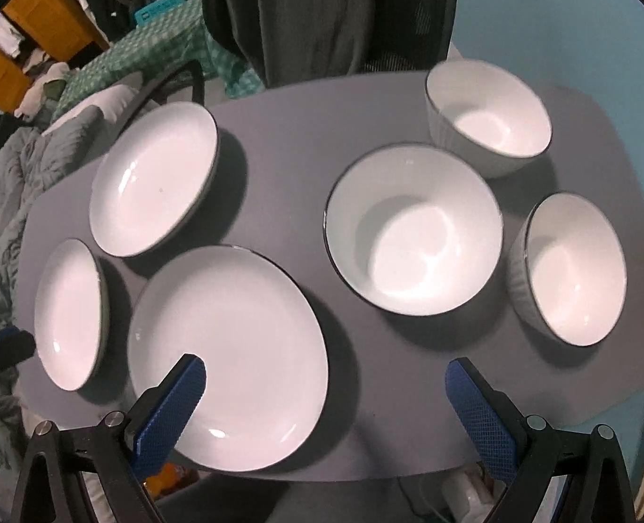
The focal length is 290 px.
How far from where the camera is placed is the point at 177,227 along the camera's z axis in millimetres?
220

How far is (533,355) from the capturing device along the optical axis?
7.17 inches

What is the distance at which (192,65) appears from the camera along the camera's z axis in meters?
0.440

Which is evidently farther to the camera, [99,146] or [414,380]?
[99,146]

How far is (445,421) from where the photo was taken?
18.3cm

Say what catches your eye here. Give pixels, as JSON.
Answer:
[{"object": "chair", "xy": [416, 20]}]

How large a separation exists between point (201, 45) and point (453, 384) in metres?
1.564

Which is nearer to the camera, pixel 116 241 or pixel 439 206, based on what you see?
pixel 439 206

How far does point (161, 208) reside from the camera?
24.6 cm

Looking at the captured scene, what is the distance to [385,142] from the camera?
0.790 ft

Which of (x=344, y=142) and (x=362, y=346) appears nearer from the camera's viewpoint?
(x=362, y=346)

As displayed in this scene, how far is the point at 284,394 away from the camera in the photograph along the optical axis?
0.193 metres

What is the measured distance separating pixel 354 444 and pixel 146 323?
0.191 meters

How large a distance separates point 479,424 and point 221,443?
0.194 meters

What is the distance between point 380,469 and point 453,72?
0.328m

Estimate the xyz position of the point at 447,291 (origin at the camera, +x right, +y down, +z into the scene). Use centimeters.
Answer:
(8.9, 2.0, 19.2)

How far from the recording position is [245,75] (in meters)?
1.178

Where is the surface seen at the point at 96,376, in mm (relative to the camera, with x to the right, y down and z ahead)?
(-252, 123, 231)
